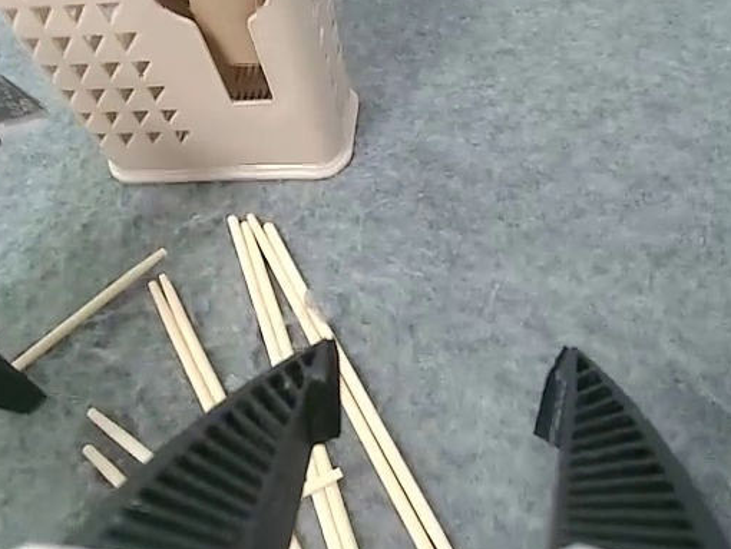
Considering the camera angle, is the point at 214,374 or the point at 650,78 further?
the point at 650,78

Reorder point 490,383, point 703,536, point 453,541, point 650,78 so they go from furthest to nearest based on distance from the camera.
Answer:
1. point 650,78
2. point 490,383
3. point 453,541
4. point 703,536

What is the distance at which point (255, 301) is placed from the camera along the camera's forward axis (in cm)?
31.5

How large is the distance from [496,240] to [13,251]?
0.849 feet

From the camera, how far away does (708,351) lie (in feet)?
0.894

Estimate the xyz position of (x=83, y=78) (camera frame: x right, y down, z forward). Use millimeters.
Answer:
(-132, -92, 307)

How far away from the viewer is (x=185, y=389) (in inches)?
11.76

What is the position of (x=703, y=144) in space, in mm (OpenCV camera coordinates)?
(176, -68, 331)

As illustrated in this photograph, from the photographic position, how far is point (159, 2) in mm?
265

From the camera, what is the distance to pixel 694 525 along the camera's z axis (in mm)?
84

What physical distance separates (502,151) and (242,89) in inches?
5.52

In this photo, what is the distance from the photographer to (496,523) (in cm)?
25.0

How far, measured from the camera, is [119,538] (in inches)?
3.25

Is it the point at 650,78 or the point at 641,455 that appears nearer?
the point at 641,455

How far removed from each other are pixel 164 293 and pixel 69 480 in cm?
9.4

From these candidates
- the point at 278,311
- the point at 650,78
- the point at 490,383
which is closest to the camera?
the point at 490,383

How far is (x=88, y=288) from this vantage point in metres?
0.337

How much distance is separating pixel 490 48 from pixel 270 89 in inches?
6.24

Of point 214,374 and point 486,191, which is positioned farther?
point 486,191

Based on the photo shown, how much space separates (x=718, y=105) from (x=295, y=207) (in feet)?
0.771

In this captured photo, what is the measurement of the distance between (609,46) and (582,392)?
32.4 cm

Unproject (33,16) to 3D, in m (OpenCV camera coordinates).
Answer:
(-0.141, -0.110, 0.277)

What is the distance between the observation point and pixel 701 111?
13.46 inches
